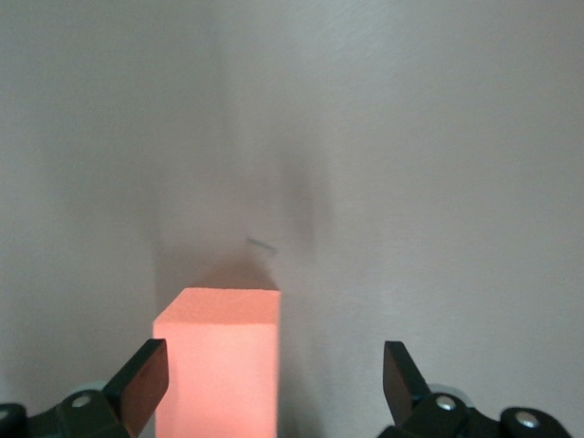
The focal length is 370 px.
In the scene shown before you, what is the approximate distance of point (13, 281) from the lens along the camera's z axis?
231mm

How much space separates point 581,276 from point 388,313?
0.429 ft

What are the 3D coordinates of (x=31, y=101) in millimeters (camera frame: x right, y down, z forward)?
(-155, -70, 220)

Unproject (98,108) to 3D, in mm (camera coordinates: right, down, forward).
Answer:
(-116, -66, 221)

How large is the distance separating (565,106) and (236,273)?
0.231 metres

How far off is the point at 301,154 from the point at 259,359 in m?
0.120

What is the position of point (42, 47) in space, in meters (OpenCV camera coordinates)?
(-0.146, -0.100, 0.217)

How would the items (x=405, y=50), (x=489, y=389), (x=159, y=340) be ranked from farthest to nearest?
(x=489, y=389) > (x=405, y=50) > (x=159, y=340)

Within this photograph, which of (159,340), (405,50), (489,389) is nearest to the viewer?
(159,340)

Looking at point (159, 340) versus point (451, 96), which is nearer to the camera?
point (159, 340)

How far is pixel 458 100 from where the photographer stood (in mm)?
224

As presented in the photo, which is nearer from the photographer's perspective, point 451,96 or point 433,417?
point 433,417

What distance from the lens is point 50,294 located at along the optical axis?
232mm

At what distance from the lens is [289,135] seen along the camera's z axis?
0.224m

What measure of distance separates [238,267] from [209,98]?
0.105 m

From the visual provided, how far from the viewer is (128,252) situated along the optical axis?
0.755 feet

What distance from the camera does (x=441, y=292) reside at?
235mm

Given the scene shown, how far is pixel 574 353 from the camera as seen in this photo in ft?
0.791

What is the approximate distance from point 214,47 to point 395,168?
0.131m

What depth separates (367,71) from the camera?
0.725ft

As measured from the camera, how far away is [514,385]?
0.794 ft

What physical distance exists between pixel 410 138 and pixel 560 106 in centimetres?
9.7

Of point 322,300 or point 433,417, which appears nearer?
point 433,417
